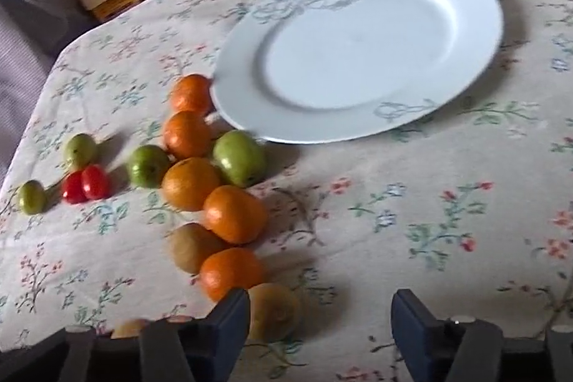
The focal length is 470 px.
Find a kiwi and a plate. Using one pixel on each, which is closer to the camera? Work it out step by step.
Kiwi: pixel (272, 310), depth ~ 18.8 cm
Plate: pixel (356, 48), depth ~ 30.6 cm
Comparison: 18.8 < 30.6
Answer: kiwi
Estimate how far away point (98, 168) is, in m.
0.310
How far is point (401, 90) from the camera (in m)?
0.262
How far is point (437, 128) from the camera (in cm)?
24.7
